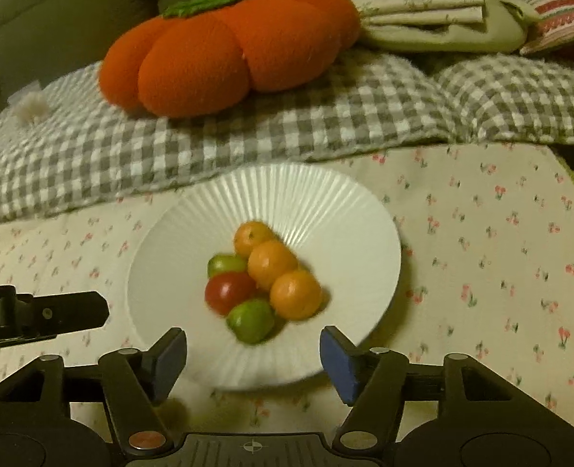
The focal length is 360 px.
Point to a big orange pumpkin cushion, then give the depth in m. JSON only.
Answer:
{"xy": [224, 54], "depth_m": 0.338}

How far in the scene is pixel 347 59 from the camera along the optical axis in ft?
1.514

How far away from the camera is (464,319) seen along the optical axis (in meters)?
0.240

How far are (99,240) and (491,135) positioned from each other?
17.93 inches

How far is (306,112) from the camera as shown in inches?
15.36

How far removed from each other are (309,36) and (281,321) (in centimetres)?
29.0

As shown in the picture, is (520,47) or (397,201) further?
(520,47)

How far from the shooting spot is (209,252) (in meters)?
0.309

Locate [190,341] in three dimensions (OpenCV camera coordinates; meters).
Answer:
(-0.067, 0.075, 0.238)

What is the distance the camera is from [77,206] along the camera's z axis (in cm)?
41.1

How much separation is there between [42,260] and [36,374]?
38.4 cm

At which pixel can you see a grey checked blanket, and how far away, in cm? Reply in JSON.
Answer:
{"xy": [205, 141], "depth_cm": 39.4}

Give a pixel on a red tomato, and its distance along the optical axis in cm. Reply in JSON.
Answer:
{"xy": [229, 293], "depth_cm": 24.9}

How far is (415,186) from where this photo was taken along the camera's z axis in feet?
1.109

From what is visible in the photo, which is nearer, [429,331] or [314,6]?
[429,331]

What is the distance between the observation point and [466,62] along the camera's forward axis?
1.455ft

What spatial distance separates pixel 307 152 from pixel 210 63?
13.9cm

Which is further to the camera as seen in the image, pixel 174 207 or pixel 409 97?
pixel 409 97

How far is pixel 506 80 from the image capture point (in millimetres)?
377

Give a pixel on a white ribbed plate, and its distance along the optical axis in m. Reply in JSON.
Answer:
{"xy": [301, 203], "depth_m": 0.318}

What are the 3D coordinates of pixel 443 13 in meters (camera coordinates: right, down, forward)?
(0.232, -0.316, 0.416)
